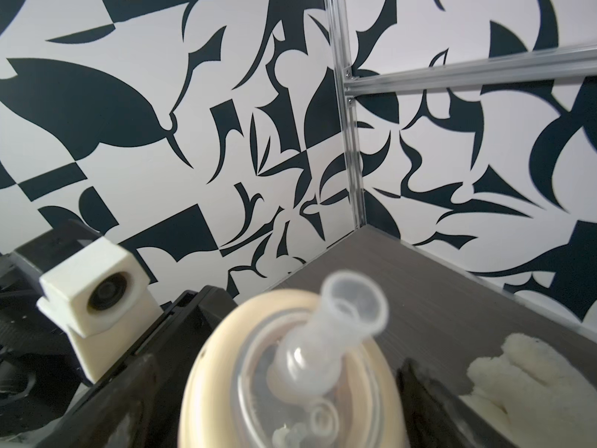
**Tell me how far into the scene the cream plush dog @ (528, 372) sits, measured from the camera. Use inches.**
The cream plush dog @ (528, 372) sits about 13.2in away.

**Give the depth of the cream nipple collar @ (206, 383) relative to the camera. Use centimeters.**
Maybe 5.9cm.

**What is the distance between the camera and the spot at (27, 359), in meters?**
The depth is 0.182m.

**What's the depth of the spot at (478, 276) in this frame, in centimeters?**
About 62.6cm.

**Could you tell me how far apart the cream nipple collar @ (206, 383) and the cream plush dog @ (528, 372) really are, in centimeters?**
Estimated: 43.9cm.

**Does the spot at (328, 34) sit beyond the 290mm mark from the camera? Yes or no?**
Yes.

